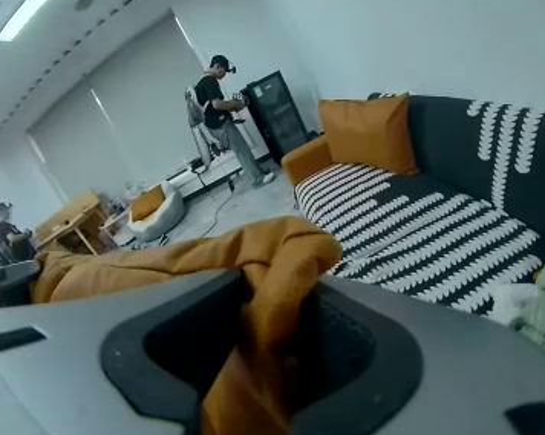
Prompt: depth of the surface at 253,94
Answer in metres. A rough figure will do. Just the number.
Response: 2.1

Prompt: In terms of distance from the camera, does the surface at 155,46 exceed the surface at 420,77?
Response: yes

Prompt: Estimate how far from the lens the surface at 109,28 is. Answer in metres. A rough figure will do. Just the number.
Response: 2.0

